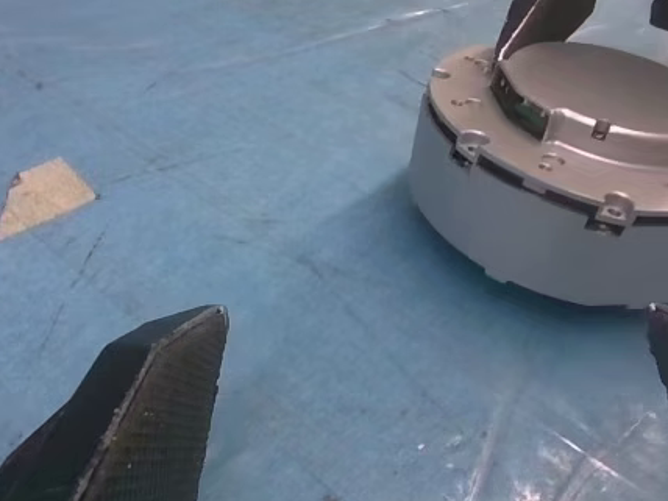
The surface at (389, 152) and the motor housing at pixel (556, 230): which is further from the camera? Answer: the surface at (389, 152)
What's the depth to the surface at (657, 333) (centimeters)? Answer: about 9.0 centimeters
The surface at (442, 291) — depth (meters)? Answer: about 0.160 meters
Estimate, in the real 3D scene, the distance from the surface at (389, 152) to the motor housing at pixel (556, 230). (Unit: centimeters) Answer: about 8.5 centimeters
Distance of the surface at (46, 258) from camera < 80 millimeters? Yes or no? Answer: no
